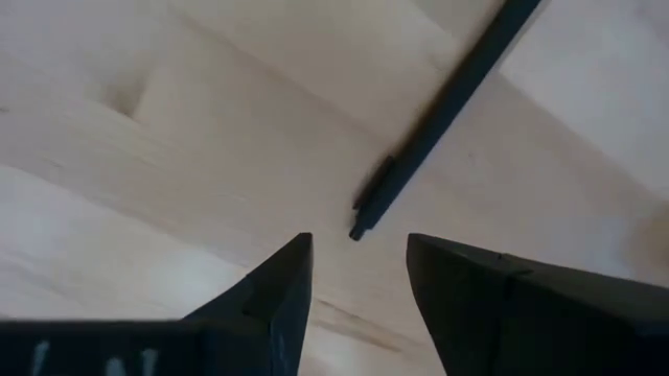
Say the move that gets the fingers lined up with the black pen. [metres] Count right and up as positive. [0.036, 0.038]
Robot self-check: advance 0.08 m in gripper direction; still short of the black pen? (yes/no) No.
